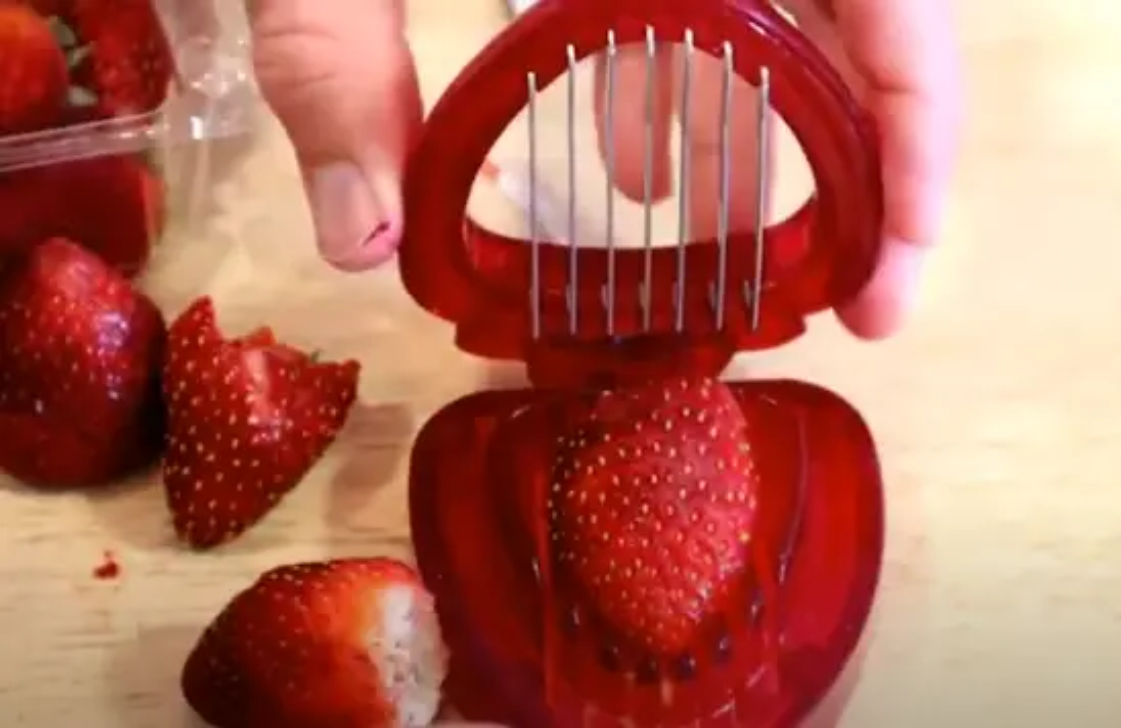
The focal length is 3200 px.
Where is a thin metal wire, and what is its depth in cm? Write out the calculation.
Position in the image: (610, 176)
Edge pixels: (610, 31), (610, 334)
Apparent size = 334 − 31 = 303 px
True size ≈ 4.8 cm
Depth = focal length × true size ÷ apparent size = 3200 × 4.8 ÷ 303 = 50.7 cm
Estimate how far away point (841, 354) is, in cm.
59.1
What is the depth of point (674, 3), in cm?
49.6
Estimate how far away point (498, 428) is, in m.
0.57
